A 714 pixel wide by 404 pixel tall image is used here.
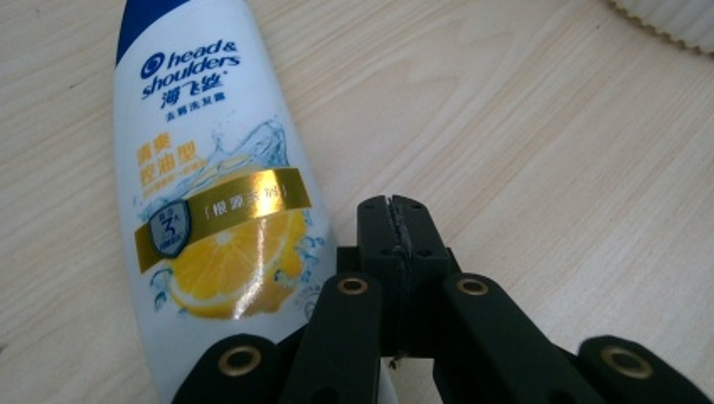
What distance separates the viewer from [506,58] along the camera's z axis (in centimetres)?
16.9

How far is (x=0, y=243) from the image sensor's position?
12.8cm

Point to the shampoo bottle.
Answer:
[214,228]

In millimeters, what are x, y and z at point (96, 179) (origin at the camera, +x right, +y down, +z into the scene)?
(-100, -9, 139)

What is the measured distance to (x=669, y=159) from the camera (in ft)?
0.493

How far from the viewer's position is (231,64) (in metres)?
0.119

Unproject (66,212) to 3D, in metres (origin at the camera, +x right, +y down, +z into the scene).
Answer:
(-0.107, 0.004, 0.133)

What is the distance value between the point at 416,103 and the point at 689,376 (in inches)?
5.30

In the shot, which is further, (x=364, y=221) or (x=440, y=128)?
(x=440, y=128)

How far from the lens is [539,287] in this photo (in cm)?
12.8

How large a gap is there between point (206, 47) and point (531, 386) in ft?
0.414

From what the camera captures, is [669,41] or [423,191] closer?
[423,191]

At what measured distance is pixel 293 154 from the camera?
12.0 centimetres

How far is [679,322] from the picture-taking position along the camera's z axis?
0.409 ft

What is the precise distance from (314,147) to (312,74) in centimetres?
3.7

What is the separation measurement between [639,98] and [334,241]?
157mm

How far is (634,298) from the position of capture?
12.7 cm
